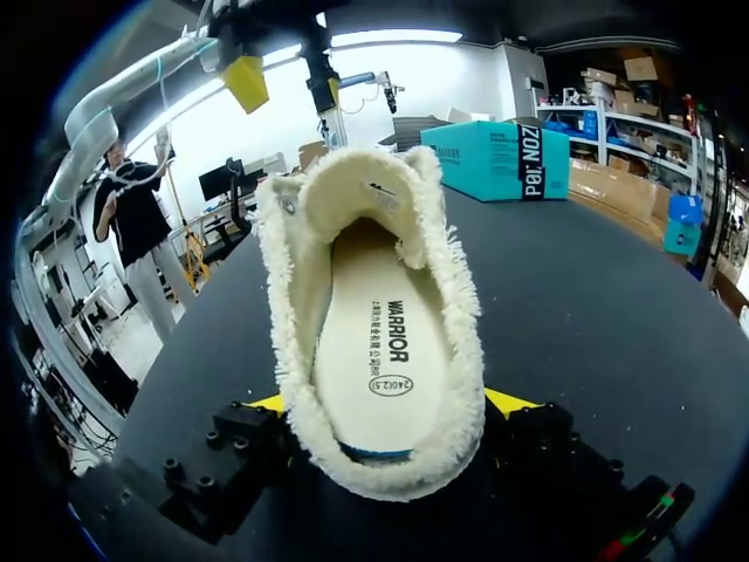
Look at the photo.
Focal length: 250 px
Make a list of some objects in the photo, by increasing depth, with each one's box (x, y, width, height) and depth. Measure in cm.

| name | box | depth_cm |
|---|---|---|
| teal cardboard box | [421, 122, 149, 79] | 33.8 |
| brown cardboard box | [298, 140, 31, 32] | 140.3 |
| black office chair | [204, 158, 48, 107] | 164.9 |
| black computer monitor | [199, 165, 33, 36] | 225.6 |
| yellow tripod | [166, 163, 45, 129] | 226.4 |

